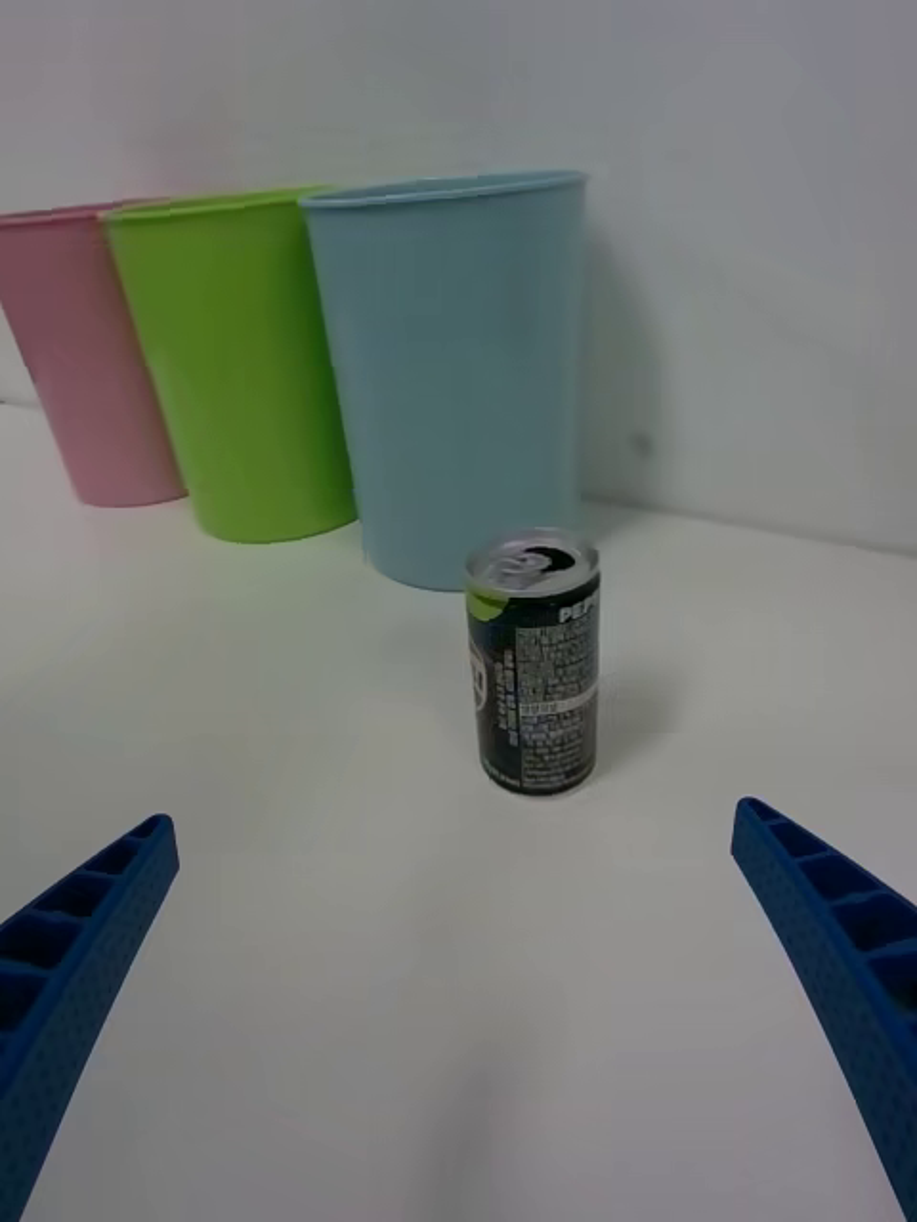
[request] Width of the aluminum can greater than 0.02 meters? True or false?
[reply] true
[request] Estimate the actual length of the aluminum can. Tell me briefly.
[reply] Roughly 0.110 meters at its longest.
